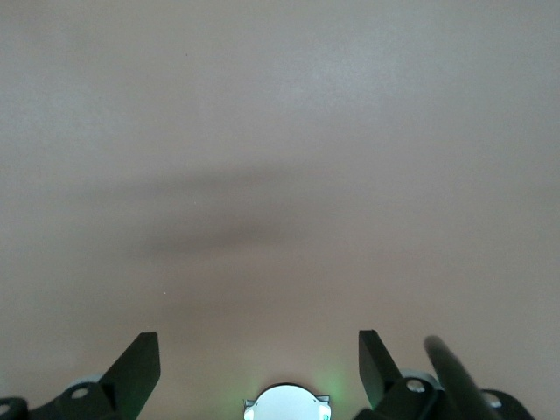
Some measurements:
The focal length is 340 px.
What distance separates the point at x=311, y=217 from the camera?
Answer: I'd say 625 mm.
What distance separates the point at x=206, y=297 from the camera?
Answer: I'd say 679 mm.
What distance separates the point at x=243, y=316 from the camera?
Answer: I'd say 687 mm.
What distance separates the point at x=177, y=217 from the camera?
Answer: I'd say 635 mm.
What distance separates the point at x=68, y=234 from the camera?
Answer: I'd say 655 mm.
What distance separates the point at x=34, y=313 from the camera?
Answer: I'd say 706 mm.
